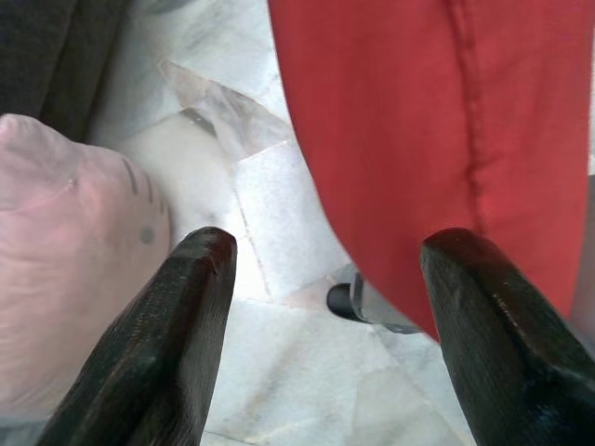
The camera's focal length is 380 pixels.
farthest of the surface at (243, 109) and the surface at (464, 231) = the surface at (243, 109)
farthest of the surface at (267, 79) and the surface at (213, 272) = the surface at (267, 79)
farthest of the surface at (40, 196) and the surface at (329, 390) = the surface at (329, 390)
